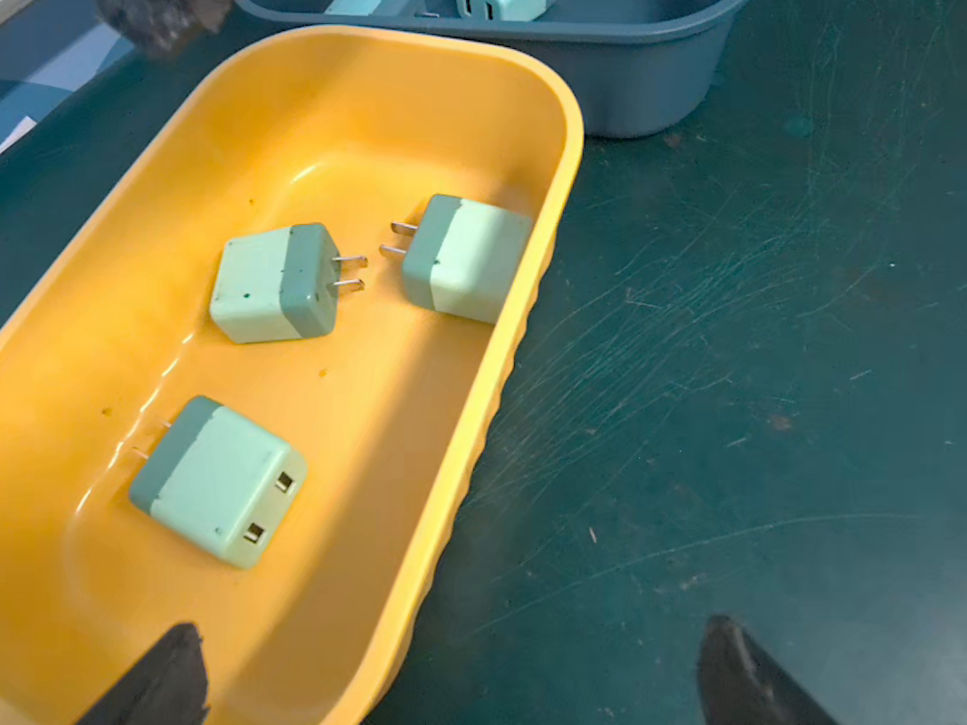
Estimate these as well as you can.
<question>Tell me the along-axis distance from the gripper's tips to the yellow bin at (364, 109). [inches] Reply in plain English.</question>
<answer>The remaining forward travel before the fingers are even with the yellow bin at (364, 109) is 8.3 in.</answer>
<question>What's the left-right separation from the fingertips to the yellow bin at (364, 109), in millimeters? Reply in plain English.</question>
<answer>Taken left-right from the claw, the yellow bin at (364, 109) is located 39 mm left.</answer>
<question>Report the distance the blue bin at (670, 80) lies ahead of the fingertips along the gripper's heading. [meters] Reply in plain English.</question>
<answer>The remaining forward travel before the fingers are even with the blue bin at (670, 80) is 0.189 m.</answer>
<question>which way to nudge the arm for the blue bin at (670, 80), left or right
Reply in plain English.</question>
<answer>The lateral correction needed for the blue bin at (670, 80) is to the right.</answer>
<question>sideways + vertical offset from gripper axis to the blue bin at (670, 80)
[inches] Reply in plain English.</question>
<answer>Aligning the claw with the blue bin at (670, 80) in the gripper frame takes 3.5 in right and 1.8 in up.</answer>
